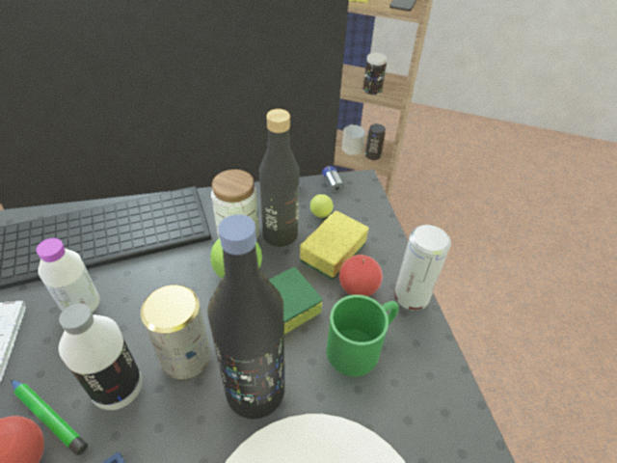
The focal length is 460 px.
Prompt: I want to know how far the sponge near <333, 244> is from the camera. Round it. Don't use digits.
Response: seventy-two centimetres

Prompt: what is distance of the bottle near <66, 276> to the camera
Round it. Don't use digits.
Response: sixty centimetres

Prompt: farther from camera: pixel <510, 174> or the can near <421, 266>?
Response: pixel <510, 174>

Prompt: Give me the depth of the battery near <333, 179>. Round it. Don't use digits.
Response: eighty-five centimetres

Prompt: What's the distance to pixel <354, 45> from the camera position? Round it. Don't use digits.
Response: one hundred eighty-seven centimetres

